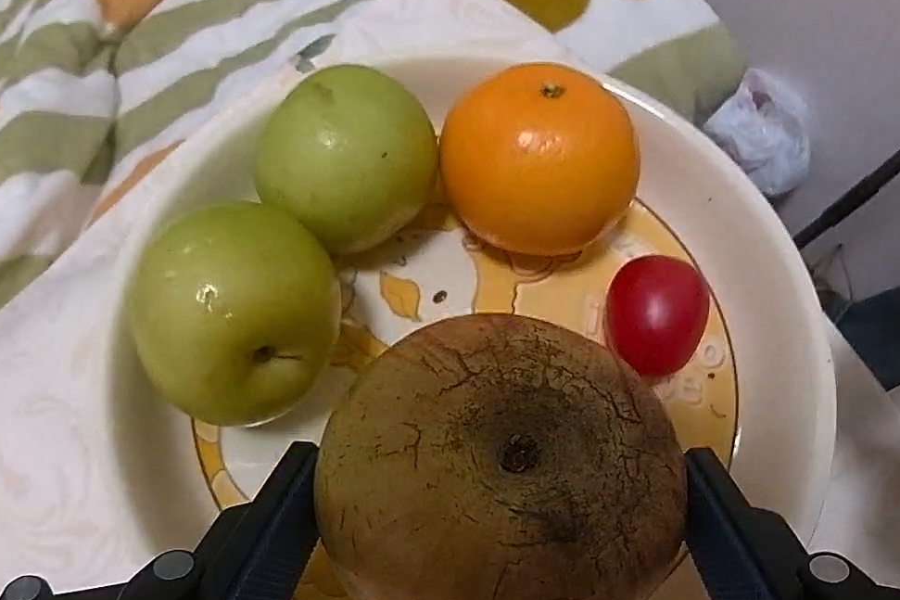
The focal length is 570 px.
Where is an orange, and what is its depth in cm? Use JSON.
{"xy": [541, 164], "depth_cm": 14.1}
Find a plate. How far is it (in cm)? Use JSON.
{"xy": [757, 394], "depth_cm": 15.7}
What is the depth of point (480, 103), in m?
0.145
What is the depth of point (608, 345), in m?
0.159
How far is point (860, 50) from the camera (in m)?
0.497
